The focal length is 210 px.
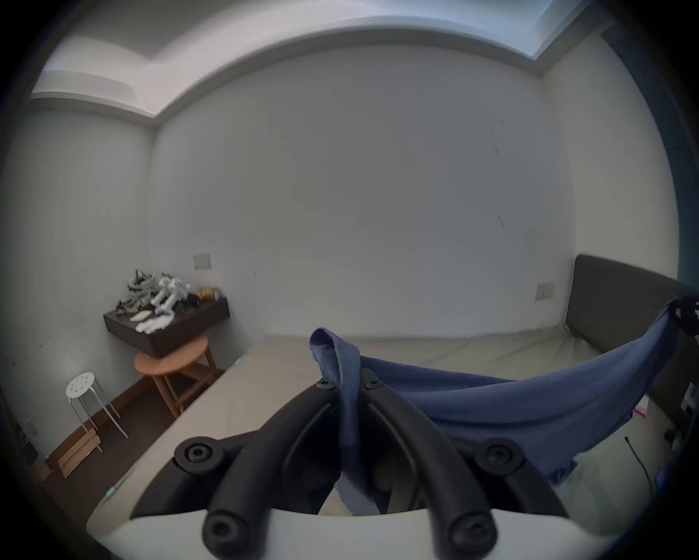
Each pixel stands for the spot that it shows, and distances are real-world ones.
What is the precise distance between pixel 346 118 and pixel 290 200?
0.539 meters

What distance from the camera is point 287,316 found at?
1156 mm

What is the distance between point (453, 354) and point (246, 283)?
1204 mm

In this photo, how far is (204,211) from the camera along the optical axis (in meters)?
1.085

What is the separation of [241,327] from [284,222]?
2.446 ft

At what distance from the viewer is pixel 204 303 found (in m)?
1.053

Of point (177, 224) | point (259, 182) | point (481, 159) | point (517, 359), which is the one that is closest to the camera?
point (517, 359)

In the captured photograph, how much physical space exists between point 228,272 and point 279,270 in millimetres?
374

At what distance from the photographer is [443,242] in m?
0.948

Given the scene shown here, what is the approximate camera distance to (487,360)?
2.561 feet

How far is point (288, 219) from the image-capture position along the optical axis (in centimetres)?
103.1

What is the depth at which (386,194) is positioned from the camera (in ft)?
3.075

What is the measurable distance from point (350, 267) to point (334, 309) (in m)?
0.248

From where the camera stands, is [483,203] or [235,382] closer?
[235,382]

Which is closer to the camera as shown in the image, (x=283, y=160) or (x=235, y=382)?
(x=235, y=382)

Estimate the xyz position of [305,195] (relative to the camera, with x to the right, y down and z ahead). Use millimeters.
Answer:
(-227, -437, 991)

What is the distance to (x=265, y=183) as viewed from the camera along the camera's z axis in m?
1.003

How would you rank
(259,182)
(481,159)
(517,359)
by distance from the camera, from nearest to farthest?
(517,359) < (481,159) < (259,182)

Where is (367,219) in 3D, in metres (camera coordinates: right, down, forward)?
(0.085, -0.299, 0.978)

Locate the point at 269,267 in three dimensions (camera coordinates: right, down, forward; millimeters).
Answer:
(-453, -78, 1105)

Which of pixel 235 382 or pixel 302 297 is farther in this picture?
pixel 302 297

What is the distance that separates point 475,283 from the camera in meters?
0.964

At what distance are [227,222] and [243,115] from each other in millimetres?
722
